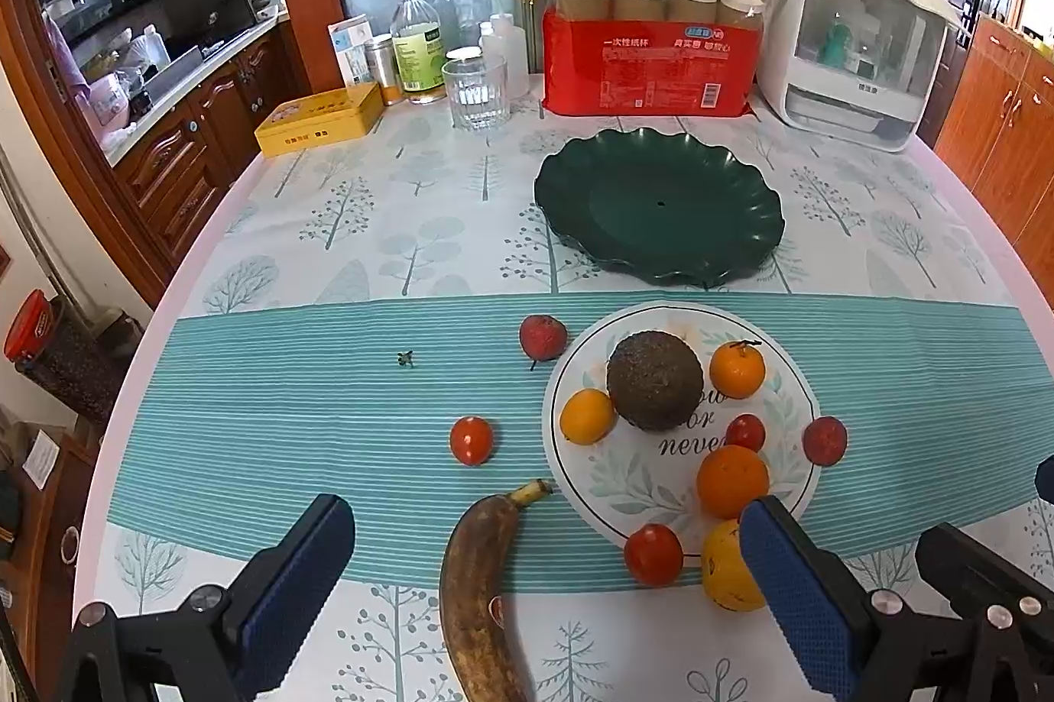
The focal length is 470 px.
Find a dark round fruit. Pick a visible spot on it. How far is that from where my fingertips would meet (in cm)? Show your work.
Where the fingertips would meet: at (540, 490), depth ≈ 13.1 cm
Dark round fruit: at (656, 379), depth ≈ 27.3 cm
Forward = object depth - fingertip depth = 27.3 - 13.1 = 14.2 cm
Right of the fingertips ≈ 6.9 cm
Down from the fingertips ≈ -2.8 cm
Total distance = √(forward² + right² + down²) = √(14.2² + 6.9² + (-2.8)²) = 16.0 cm
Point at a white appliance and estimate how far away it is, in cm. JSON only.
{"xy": [851, 48], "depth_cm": 42.4}
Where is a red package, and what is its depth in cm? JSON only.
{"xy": [601, 66], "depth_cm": 48.2}
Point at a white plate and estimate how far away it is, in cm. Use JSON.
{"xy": [635, 479], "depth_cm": 29.1}
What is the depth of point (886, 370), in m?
0.323
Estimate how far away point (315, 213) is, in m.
0.470
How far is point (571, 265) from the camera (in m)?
0.399
